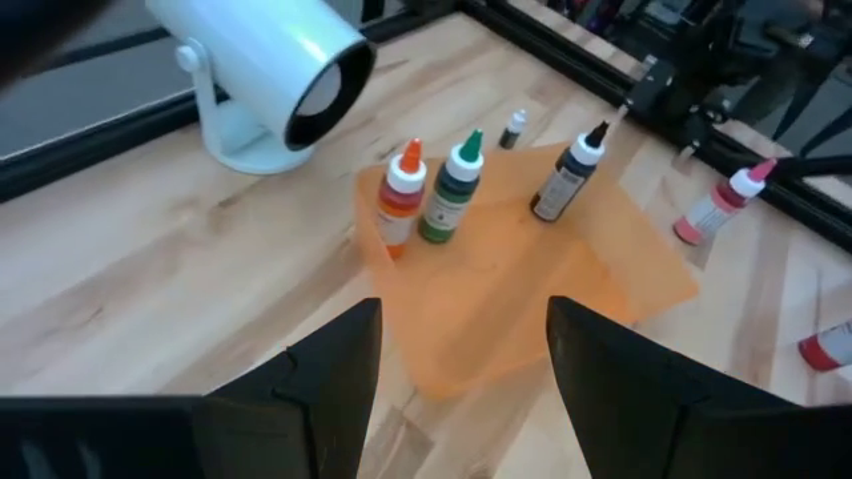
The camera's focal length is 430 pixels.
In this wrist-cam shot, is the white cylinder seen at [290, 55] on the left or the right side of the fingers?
It's left for the white cylinder seen at [290, 55].

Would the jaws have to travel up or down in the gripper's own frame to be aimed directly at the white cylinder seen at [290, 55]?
The gripper should go up.

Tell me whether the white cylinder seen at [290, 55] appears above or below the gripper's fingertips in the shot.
In the shot, the white cylinder seen at [290, 55] is above the gripper's fingertips.

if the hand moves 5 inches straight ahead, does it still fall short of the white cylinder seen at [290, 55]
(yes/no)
Yes

